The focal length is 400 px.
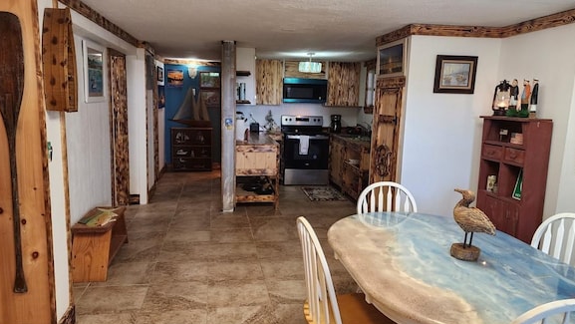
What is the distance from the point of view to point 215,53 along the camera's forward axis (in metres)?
6.43

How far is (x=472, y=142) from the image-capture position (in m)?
3.98

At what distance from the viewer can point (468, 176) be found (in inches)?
159

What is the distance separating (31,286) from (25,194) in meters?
0.53

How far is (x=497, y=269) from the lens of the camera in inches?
72.9

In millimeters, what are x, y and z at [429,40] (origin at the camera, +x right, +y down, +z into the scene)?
(1320, -1136, 3755)

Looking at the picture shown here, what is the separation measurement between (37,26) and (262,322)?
2.19 metres

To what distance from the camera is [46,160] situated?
215cm

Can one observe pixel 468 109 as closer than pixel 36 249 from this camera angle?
No

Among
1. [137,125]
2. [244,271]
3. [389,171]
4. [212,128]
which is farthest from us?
[212,128]

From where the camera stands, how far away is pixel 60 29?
214cm

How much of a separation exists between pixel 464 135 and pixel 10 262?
3.83 metres

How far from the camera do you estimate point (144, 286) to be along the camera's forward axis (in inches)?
121

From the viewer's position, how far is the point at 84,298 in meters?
2.88

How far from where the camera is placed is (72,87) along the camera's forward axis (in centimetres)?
231

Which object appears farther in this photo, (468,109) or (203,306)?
(468,109)

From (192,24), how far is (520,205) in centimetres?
326

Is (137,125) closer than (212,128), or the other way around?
(137,125)

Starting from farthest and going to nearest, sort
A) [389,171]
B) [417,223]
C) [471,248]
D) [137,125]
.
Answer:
[137,125] → [389,171] → [417,223] → [471,248]

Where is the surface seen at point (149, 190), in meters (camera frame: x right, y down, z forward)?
(-1.98, 0.42, 5.68)

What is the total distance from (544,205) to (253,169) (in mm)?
3241

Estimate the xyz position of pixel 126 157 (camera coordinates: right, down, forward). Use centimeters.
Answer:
(-208, -6, 508)

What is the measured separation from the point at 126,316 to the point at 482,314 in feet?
7.25
